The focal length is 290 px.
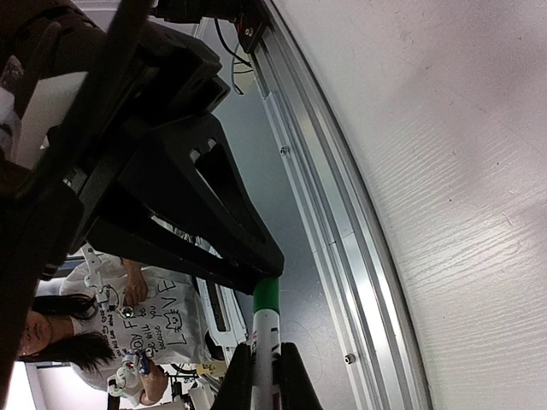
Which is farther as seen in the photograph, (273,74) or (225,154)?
(273,74)

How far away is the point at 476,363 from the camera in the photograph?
0.159 metres

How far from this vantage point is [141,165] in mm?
88

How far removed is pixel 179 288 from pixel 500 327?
914 millimetres

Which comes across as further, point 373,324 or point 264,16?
point 264,16

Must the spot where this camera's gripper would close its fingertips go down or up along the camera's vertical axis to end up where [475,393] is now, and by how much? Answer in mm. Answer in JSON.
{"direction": "down", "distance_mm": 94}

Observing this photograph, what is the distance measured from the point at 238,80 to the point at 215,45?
0.491 ft

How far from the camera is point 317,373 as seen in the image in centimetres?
32.0

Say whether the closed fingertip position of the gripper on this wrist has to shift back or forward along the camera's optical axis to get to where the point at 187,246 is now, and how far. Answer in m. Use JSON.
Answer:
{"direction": "forward", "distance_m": 0.022}

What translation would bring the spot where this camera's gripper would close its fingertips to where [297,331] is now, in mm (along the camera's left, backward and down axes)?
(-36, -262, 112)

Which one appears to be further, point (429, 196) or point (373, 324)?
point (373, 324)

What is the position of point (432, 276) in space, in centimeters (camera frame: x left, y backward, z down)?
(-12.8, -20.0, 5.5)

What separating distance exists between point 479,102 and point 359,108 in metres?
0.118

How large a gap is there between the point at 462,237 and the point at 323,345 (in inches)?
8.08

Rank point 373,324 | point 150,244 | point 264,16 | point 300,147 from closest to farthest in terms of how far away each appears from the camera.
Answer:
point 150,244
point 373,324
point 300,147
point 264,16

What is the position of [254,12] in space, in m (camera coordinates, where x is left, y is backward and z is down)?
(0.019, -0.366, -0.281)

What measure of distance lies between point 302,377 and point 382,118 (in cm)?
22.0

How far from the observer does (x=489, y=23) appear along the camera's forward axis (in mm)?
131

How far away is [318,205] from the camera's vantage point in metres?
0.304

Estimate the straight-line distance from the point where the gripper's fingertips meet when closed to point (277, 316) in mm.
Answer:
17

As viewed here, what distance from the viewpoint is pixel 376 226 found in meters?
0.247

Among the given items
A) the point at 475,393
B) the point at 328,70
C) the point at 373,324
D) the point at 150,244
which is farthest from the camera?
the point at 328,70

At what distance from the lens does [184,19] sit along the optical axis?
0.360 metres

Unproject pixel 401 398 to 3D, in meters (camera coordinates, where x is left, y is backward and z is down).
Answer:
(-0.122, -0.210, 0.176)

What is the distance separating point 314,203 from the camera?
0.308 metres

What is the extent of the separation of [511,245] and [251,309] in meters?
0.420

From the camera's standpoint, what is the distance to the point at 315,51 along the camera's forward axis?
297 millimetres
